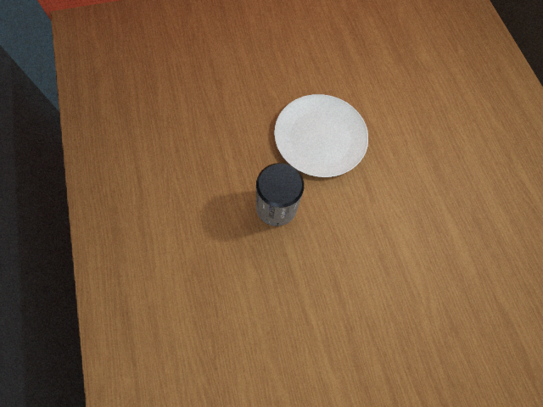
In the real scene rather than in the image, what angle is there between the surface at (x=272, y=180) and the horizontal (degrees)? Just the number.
0
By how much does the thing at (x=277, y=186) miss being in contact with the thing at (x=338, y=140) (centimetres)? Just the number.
4.1
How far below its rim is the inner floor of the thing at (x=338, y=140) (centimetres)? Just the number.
1.3
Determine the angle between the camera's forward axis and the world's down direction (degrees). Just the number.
20
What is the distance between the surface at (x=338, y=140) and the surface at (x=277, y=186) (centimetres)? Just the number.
21.9
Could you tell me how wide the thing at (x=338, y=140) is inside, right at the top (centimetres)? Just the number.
17.7
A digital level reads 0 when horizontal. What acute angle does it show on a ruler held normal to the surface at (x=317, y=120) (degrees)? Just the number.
90
